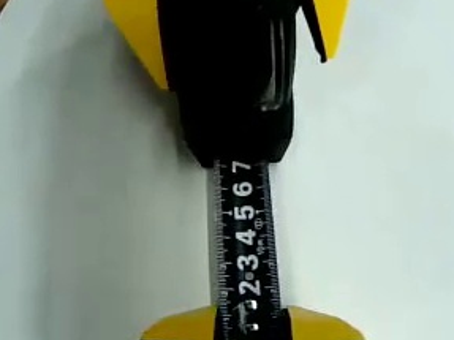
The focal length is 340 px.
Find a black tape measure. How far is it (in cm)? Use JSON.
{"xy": [249, 307], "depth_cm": 11.5}
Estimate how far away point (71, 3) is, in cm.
20.8
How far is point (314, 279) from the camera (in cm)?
13.0
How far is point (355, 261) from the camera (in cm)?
13.3
